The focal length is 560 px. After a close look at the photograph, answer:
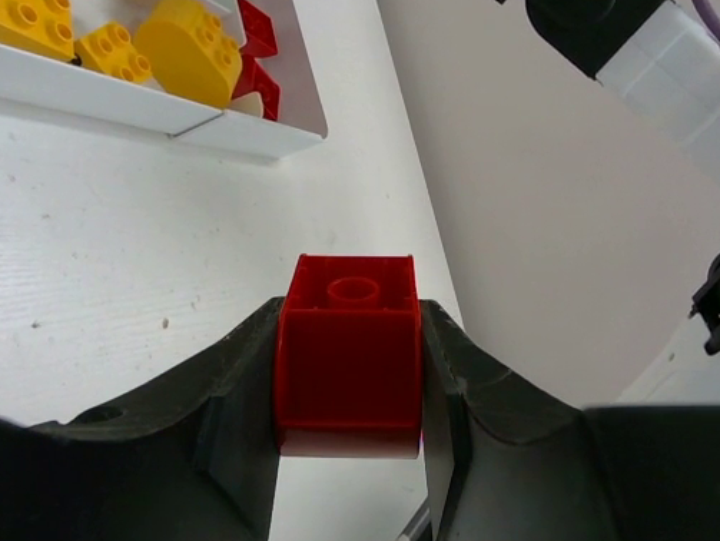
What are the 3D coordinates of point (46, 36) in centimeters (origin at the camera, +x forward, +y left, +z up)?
(24.4, 13.6, 10.2)

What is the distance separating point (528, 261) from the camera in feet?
2.63

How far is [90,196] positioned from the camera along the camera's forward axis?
0.897 feet

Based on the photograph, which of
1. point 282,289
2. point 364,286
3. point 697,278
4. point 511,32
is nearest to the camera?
point 364,286

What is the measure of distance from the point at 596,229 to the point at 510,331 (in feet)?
0.62

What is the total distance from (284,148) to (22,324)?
0.764 feet

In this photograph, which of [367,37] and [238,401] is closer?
[238,401]

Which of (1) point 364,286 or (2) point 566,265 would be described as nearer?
(1) point 364,286

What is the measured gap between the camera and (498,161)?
0.81 m

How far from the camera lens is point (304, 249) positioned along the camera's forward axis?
0.45m

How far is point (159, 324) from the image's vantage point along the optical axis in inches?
11.55

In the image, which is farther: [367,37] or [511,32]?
[511,32]

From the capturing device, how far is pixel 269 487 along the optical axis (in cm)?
11.6

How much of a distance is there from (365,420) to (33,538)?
0.08 meters

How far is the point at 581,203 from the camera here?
0.77 m

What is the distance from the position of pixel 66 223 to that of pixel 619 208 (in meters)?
0.70

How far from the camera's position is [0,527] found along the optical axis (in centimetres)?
4.0

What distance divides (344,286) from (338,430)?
3.7 cm

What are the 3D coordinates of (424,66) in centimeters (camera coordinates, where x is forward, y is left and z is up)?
(85.8, -10.1, 31.8)

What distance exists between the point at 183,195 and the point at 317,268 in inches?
8.21

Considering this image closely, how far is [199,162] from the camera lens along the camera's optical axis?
0.35 m

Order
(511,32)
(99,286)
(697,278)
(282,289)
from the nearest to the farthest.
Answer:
(99,286) < (282,289) < (697,278) < (511,32)

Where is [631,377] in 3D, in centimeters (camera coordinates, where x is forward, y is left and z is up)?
(75.1, -37.2, -14.6)
